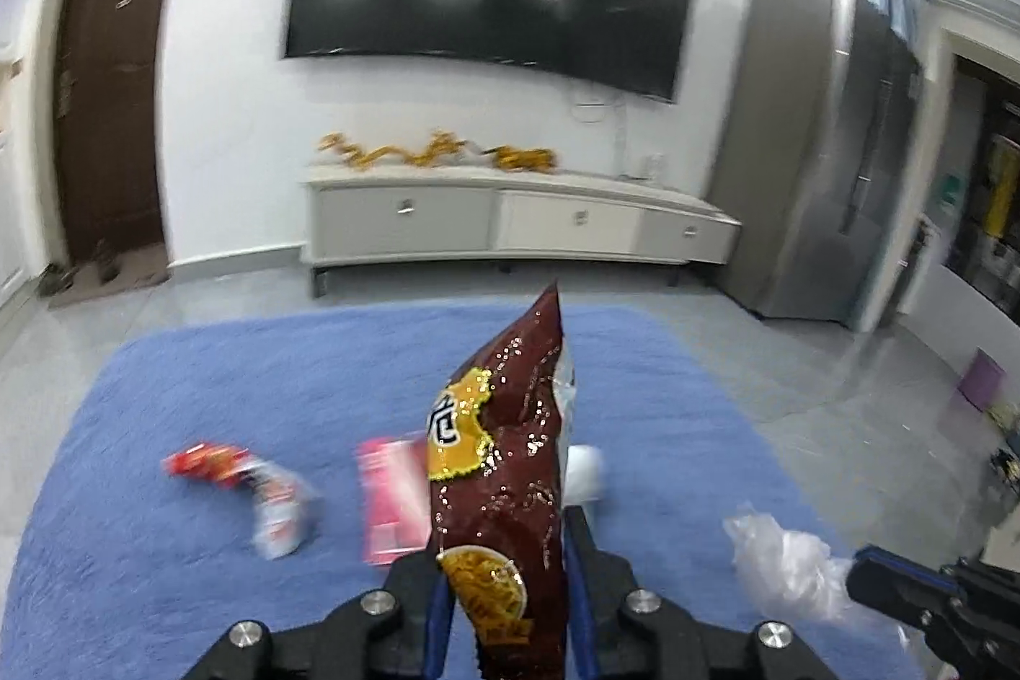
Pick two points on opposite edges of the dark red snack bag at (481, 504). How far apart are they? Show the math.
Actual span ≈ 3.0 cm
Opposite edges: (430, 503), (561, 506)
Apparent span = √((561 − 430)² + (506 − 503)²) = 131 px
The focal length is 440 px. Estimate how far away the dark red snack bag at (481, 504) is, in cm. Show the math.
Depth = focal length × actual span ÷ apparent span = 440 × 3.0 ÷ 131 = 10.1 cm
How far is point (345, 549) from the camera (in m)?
0.219
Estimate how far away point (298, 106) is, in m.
1.156
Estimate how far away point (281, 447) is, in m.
0.265
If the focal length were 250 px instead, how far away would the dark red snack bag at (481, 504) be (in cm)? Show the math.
Depth = focal length × actual span ÷ apparent span = 250 × 3.0 ÷ 131 = 5.7 cm
